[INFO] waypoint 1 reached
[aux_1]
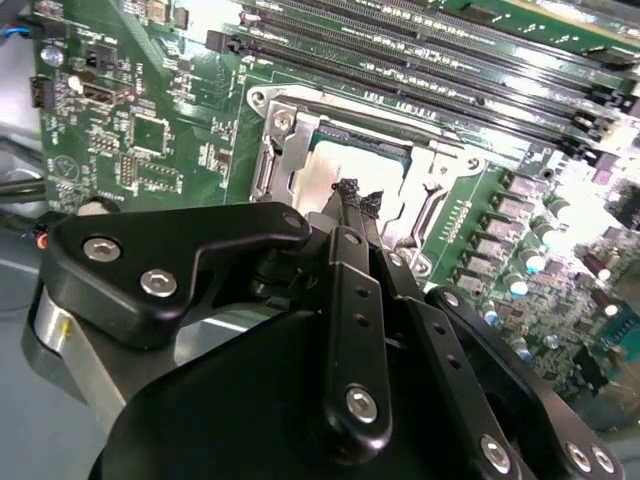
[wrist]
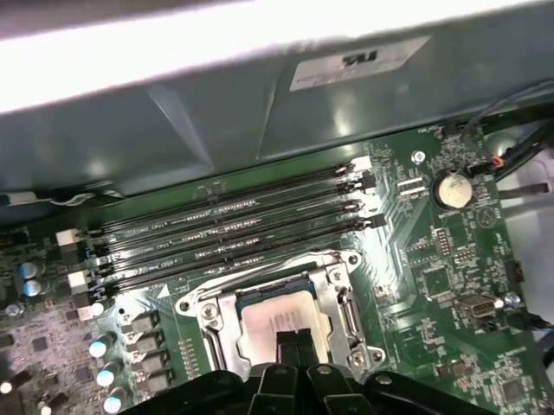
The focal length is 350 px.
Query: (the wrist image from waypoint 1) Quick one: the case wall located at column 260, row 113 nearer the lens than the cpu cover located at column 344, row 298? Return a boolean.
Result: True
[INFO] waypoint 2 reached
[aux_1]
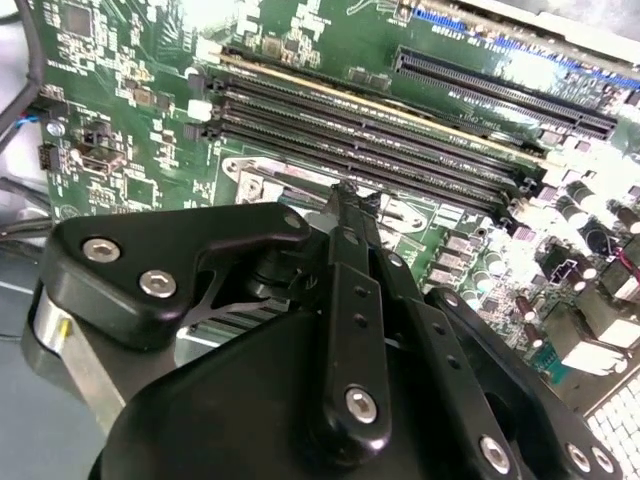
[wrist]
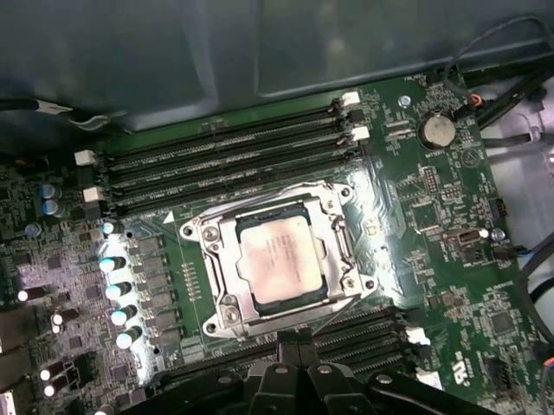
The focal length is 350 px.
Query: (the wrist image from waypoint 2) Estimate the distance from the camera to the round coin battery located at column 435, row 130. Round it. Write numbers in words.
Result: Twenty-one centimetres
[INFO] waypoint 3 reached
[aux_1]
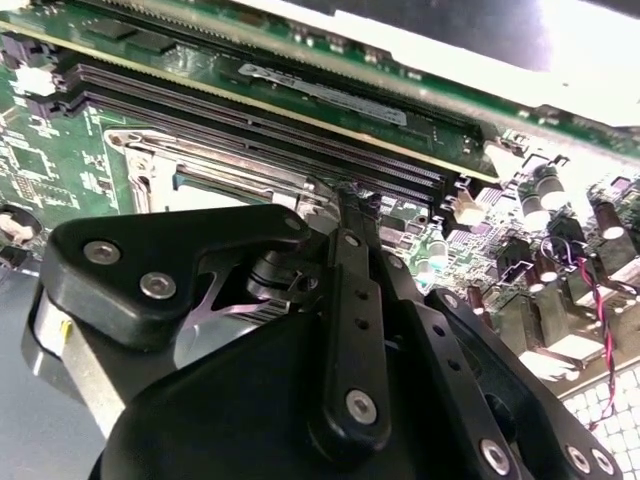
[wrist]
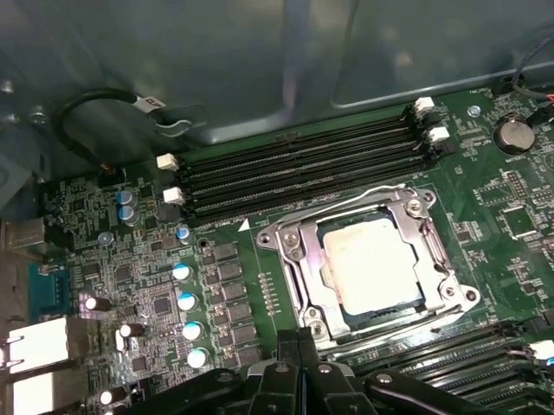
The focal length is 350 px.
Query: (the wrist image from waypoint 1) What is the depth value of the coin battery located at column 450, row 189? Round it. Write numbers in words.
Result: Nineteen centimetres
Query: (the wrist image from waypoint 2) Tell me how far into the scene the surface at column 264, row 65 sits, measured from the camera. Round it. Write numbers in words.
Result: Sixteen centimetres
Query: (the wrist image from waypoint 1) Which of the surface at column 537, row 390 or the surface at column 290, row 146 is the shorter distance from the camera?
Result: The surface at column 290, row 146
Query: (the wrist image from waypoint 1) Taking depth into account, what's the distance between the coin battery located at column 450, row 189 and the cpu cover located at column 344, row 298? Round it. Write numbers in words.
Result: Nine centimetres
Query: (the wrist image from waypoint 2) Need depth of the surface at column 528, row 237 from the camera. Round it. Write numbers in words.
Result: Twenty-three centimetres
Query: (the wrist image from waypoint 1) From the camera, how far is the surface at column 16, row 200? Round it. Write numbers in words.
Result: Thirteen centimetres
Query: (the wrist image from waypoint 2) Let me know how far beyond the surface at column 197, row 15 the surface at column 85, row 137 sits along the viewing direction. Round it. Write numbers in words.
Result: Seven centimetres
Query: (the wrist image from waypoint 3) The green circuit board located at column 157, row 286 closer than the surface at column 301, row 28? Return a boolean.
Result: False
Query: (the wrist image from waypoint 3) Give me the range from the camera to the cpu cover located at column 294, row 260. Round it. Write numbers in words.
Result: Eighteen centimetres
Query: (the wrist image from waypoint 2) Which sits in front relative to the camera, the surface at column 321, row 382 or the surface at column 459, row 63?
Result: The surface at column 321, row 382
